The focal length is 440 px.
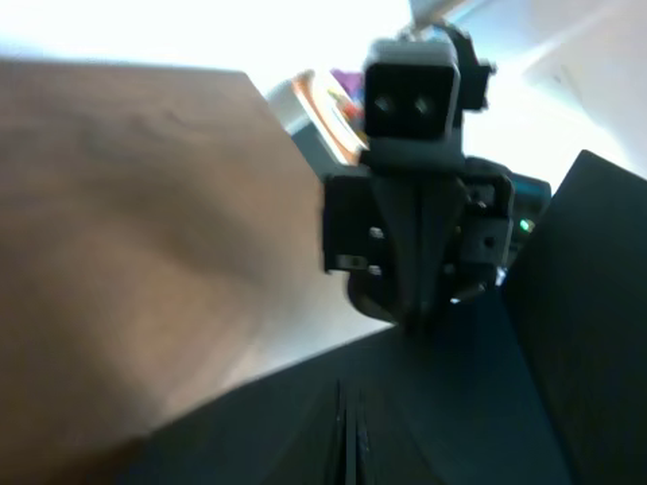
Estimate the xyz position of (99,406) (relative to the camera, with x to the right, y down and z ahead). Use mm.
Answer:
(-149, 109, 299)

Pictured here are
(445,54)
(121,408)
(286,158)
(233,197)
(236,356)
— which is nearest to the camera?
(445,54)

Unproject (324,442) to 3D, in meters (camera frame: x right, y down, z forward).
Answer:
(0.000, 0.030, 0.066)

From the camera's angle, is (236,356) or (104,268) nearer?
(104,268)

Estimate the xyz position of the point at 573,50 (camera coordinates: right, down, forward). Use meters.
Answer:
(1.352, -1.038, 2.272)

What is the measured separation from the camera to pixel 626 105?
2.36m

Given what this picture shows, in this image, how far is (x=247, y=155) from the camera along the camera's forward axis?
0.71 meters

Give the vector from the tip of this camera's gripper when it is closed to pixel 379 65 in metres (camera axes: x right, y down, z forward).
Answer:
(0.019, -0.108, 0.087)

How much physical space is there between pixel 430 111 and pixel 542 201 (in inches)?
5.39

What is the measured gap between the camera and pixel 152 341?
1.197ft

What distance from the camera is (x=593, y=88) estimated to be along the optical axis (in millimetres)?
2345

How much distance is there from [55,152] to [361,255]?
30.0 centimetres

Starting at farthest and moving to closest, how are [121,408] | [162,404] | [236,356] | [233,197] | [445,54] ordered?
[233,197], [236,356], [162,404], [121,408], [445,54]

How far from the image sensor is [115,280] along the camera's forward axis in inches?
14.31

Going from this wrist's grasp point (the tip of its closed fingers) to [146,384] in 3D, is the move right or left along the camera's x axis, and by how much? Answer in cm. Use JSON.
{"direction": "left", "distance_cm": 13.8}

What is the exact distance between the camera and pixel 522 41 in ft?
7.42

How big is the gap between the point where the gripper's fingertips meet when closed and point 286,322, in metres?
0.46

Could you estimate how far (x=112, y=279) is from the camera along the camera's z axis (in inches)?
14.30

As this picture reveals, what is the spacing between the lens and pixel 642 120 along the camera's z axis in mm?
2378

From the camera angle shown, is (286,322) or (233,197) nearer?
(286,322)

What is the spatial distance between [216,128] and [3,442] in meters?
0.50

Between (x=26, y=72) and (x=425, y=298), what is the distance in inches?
16.55

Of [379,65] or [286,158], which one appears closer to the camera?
[379,65]

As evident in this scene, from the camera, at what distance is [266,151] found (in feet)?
2.59

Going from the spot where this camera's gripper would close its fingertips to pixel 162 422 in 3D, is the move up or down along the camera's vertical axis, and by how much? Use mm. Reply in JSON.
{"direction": "down", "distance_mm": 101}

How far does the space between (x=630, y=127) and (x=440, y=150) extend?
2843 mm

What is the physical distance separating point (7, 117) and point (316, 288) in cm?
43.1
